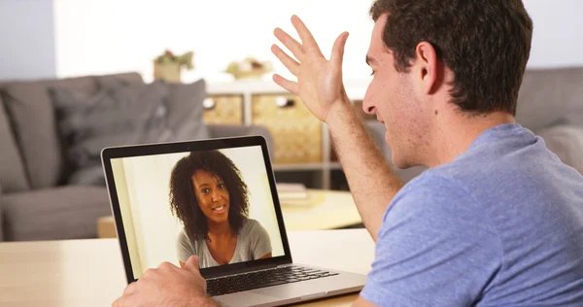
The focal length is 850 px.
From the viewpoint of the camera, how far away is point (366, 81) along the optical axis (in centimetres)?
501

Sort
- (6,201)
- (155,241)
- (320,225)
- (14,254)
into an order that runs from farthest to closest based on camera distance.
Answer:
(6,201)
(320,225)
(14,254)
(155,241)

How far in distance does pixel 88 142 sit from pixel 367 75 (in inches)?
86.4

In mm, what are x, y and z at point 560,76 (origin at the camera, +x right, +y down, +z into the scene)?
(1266, -364, 3992)

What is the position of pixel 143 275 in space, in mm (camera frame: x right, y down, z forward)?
(-189, 155, 1080)

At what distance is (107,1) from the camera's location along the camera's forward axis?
505 cm

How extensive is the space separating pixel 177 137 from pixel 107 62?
1.24m

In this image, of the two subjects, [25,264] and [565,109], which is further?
[565,109]

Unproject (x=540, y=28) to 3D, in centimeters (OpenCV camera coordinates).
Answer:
(143, -72, 486)

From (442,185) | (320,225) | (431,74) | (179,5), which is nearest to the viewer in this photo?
(442,185)

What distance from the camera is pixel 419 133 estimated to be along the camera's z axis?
1.05 meters

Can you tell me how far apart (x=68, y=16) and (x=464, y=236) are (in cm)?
438

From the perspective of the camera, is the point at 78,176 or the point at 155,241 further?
the point at 78,176

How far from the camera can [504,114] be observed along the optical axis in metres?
1.03

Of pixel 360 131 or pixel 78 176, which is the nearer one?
pixel 360 131

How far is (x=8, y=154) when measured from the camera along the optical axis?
3691mm

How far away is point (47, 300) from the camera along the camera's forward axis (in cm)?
114

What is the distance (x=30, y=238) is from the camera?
3344 mm

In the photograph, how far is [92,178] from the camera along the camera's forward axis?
3.81 meters

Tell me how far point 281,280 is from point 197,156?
0.76ft

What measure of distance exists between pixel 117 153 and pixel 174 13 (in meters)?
4.09

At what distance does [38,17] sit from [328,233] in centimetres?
344

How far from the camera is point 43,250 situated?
150 centimetres
